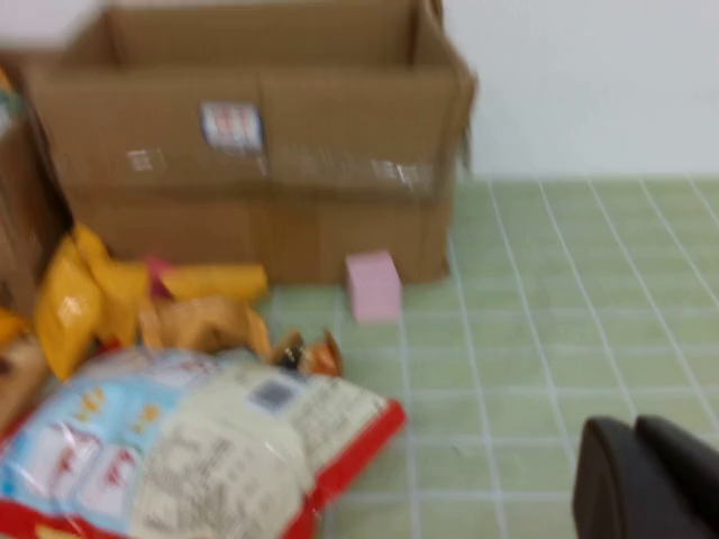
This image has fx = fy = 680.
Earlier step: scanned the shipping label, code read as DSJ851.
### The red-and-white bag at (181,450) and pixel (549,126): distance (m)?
0.479

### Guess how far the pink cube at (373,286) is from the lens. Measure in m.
0.513

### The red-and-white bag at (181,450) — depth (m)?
0.354

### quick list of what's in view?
cardboard boxes, pink block, snack bag, yellow and brown wrapped items, dark gripper tip

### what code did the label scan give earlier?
The label scan gave DSJ851.

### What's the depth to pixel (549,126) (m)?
0.664

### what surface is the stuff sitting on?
It's on a light green surface with a grid of white lines.

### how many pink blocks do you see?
just one

